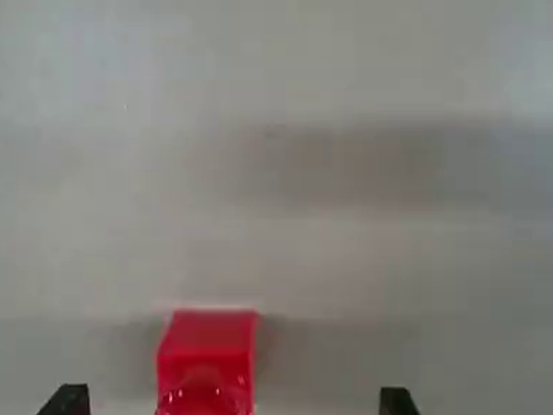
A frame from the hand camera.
<question>How far into the scene is the spot at pixel column 471, row 285, counting from the camera (cm)?</question>
<answer>19.9 cm.</answer>
<question>How far into the scene is the spot at pixel column 301, row 154, counting from the camera (cm)?</question>
<answer>19.0 cm.</answer>
<question>How far into the scene is the spot at pixel column 3, row 412, counting from the camera (cm)?</question>
<answer>20.3 cm.</answer>
<question>How far into the scene is the spot at pixel column 83, row 410, counting from the camera (cm)?</question>
<answer>13.6 cm.</answer>
<question>How far into the scene is the spot at pixel column 44, row 199, counting from the camera (cm)?</question>
<answer>19.1 cm.</answer>
<question>How far into the scene is the spot at pixel column 275, row 355, counting from the camera (cm)?</question>
<answer>20.0 cm.</answer>
<question>Work out how far the spot at pixel column 446, row 184 is from the camera's viewpoint. Measure in cm.</question>
<answer>19.3 cm.</answer>
<question>Between the spot at pixel column 44, row 199 and the spot at pixel column 275, row 355, what's the distance (cm)?</question>
<answer>10.0 cm.</answer>
